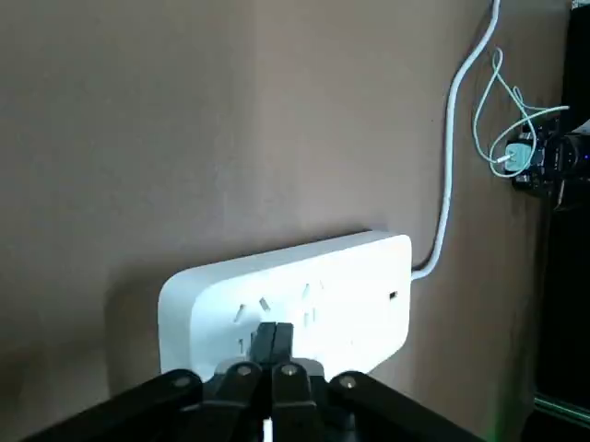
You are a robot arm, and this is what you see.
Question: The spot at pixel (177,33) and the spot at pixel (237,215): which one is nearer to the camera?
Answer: the spot at pixel (177,33)

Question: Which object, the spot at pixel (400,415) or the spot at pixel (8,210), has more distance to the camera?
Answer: the spot at pixel (8,210)

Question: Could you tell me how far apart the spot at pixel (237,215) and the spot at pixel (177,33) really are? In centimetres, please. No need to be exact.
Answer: roughly 8 cm

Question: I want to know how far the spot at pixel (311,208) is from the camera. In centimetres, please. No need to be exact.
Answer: roughly 22 cm

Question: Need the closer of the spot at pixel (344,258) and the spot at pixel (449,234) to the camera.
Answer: the spot at pixel (344,258)

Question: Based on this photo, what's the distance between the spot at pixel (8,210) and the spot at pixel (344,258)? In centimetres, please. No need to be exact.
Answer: roughly 15 cm

